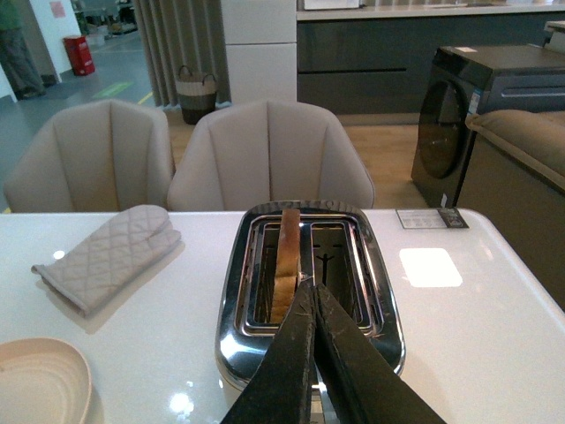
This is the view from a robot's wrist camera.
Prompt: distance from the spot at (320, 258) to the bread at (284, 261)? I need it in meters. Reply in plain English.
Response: I'd say 0.123 m.

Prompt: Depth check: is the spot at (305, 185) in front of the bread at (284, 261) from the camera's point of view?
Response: no

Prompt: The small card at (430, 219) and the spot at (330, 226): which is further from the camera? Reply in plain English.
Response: It would be the small card at (430, 219).

